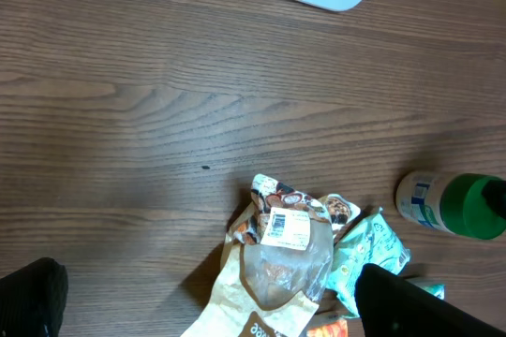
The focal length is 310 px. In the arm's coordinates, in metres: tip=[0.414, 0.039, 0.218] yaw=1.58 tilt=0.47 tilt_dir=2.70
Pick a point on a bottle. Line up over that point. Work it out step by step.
Bottle: pixel (456, 205)
Spot straight below the gripper: (159, 193)
Error right in the image: about 0.289 m
Error up in the image: about -0.007 m
Image right, in the arm's axes = (cos(yaw), sin(yaw)) = (cos(1.58), sin(1.58)) = (-0.009, 1.000)
Image up, in the arm's axes = (-sin(yaw), cos(yaw)) = (-1.000, -0.009)
Move = error right * image right + error up * image up = 0.289 * (-0.009, 1.000) + (-0.007) * (-1.000, -0.009) = (0.004, 0.289) m
Goal = tip + move = (0.414, 0.039) + (0.004, 0.289) = (0.418, 0.328) m
Distance to move = sqrt(0.004^2 + 0.289^2) = 0.289 m
Already lined up (within 0.02 m)? 0.289 >= 0.02, so no
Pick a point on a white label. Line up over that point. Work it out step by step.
White label: pixel (288, 223)
Spot straight below the gripper: (159, 193)
Error right in the image: about 0.118 m
Error up in the image: about -0.023 m
Image right, in the arm's axes = (cos(yaw), sin(yaw)) = (cos(1.58), sin(1.58)) = (-0.009, 1.000)
Image up, in the arm's axes = (-sin(yaw), cos(yaw)) = (-1.000, -0.009)
Move = error right * image right + error up * image up = 0.118 * (-0.009, 1.000) + (-0.023) * (-1.000, -0.009) = (0.022, 0.118) m
Goal = tip + move = (0.414, 0.039) + (0.022, 0.118) = (0.436, 0.157) m
Distance to move = sqrt(0.022^2 + 0.118^2) = 0.120 m
Already lined up (within 0.02 m)? 0.120 >= 0.02, so no
